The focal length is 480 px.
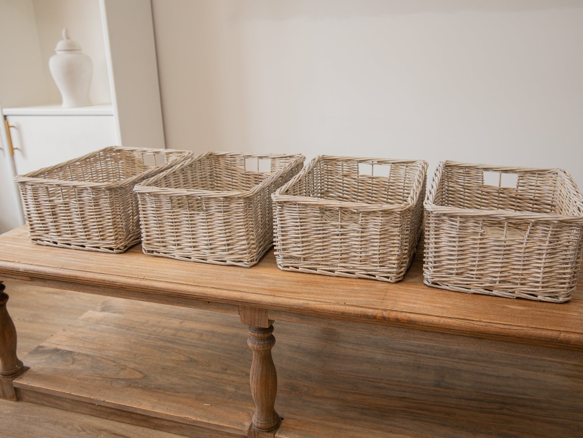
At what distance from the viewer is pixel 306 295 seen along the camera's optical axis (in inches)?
54.0

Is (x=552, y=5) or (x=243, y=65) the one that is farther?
(x=243, y=65)

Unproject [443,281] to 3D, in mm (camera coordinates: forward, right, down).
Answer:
(1374, 436, 178)

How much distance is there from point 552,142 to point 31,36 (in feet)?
9.78

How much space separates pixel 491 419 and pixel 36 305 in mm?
2397

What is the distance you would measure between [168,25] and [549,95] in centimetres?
205

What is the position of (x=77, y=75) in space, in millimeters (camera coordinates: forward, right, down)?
(2627, -1152, -769)

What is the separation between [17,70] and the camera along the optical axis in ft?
9.24

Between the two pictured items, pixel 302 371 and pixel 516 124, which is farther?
pixel 516 124

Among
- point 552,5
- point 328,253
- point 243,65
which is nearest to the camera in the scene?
point 328,253

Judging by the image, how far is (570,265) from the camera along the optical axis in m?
1.26

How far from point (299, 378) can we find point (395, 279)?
71 cm

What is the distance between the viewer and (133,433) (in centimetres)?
176

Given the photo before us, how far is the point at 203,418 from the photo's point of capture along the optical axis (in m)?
1.66

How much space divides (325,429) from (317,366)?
399 millimetres

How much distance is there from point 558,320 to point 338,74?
1.76 metres

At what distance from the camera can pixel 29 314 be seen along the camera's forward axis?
2.65 metres

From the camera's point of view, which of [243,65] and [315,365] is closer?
[315,365]

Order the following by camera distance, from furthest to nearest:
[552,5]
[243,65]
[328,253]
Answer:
[243,65], [552,5], [328,253]

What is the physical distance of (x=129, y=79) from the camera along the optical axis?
2.58m

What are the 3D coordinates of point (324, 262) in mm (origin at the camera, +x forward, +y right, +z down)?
(1470, 99, 132)

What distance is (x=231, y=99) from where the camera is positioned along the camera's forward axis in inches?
110

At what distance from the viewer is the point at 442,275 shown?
1366 millimetres
